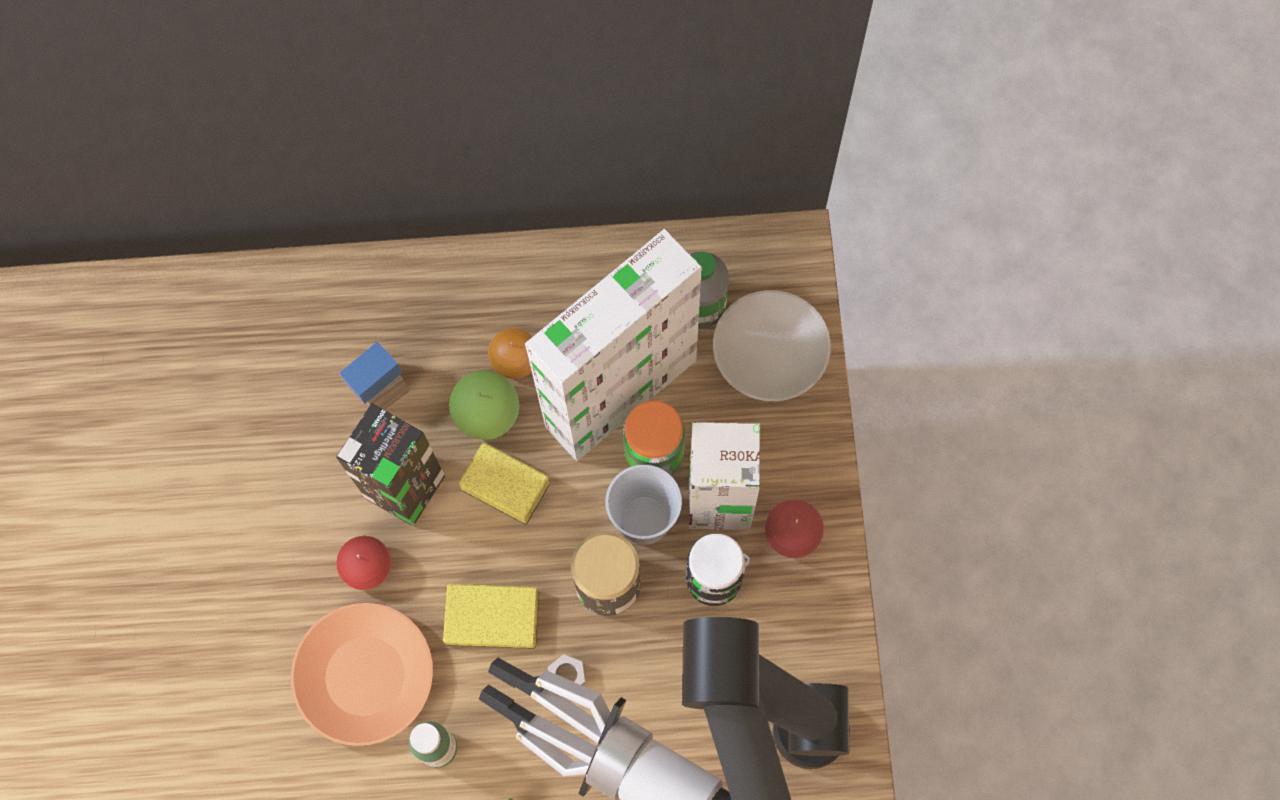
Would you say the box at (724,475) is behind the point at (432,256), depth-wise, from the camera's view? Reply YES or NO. NO.
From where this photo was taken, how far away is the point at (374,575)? 184 centimeters.
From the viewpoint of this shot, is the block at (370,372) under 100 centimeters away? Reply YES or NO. NO.
